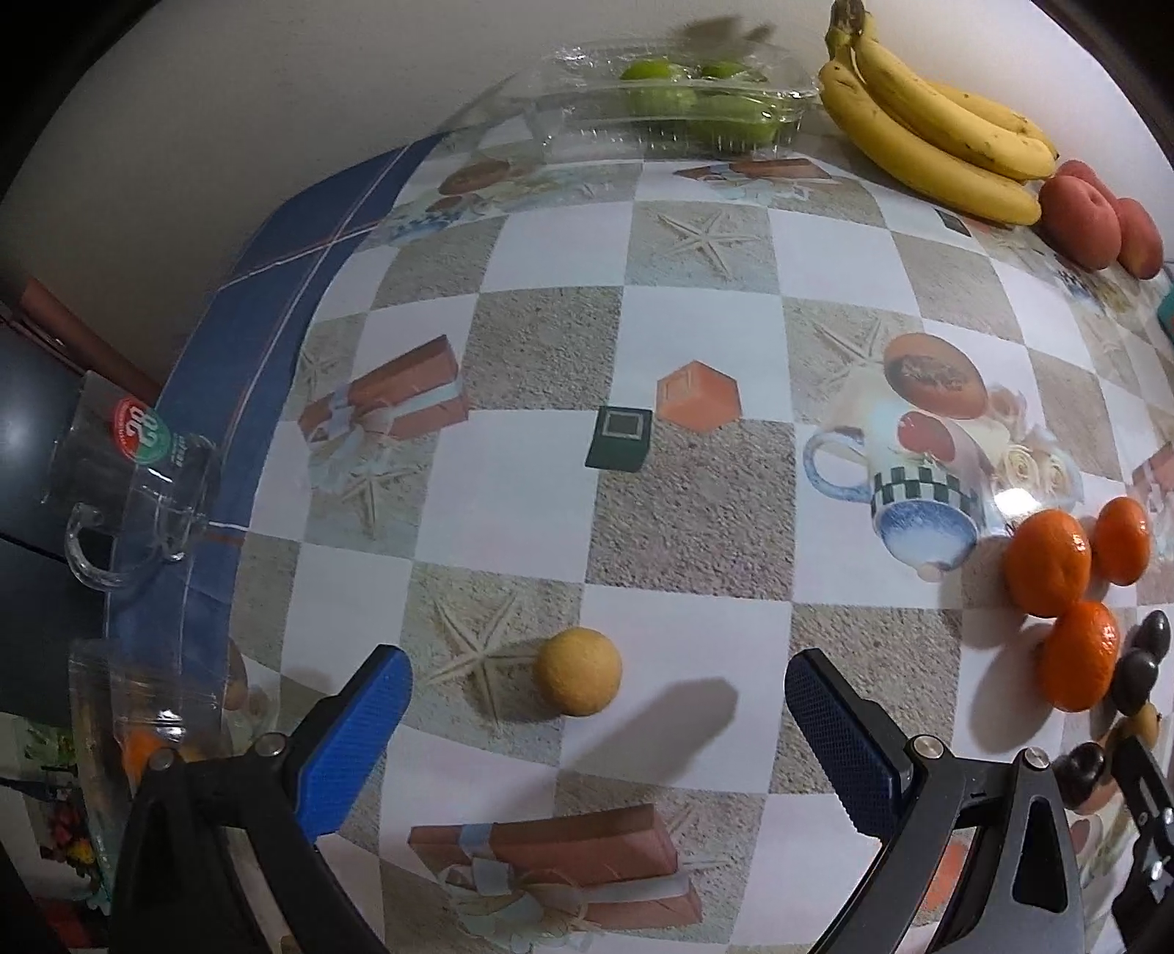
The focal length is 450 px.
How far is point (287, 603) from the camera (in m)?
0.17
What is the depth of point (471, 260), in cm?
19.6
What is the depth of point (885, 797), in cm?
5.5
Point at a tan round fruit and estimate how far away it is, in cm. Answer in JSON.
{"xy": [577, 667], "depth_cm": 11.7}
